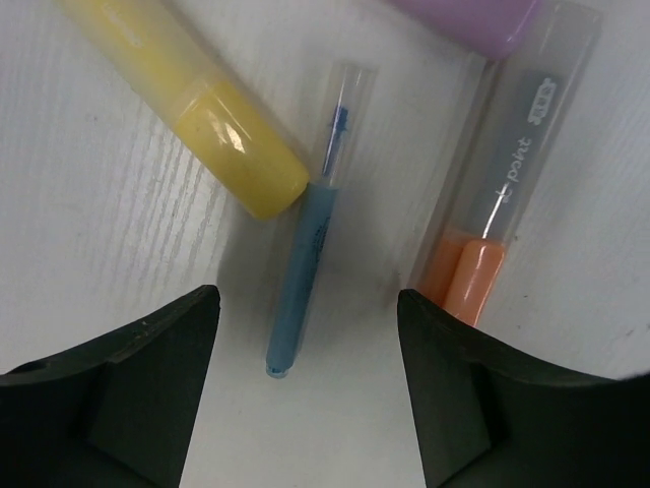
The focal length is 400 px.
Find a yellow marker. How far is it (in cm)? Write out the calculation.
Location: (166, 66)
Endpoints: (159, 116), (215, 64)
Span in pixels = √((215 - 159)² + (116 - 64)²) = 76 px
True span ≈ 2.3 cm
Depth = focal length × true span / span in pixels = 400 × 2.3 / 76 = 12.1 cm
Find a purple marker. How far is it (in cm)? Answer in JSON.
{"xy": [489, 25], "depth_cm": 11.3}
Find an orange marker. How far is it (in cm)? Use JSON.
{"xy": [535, 83], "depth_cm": 12.4}
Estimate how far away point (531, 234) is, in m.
0.15
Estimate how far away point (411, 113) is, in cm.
13.1
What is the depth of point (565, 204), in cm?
14.2
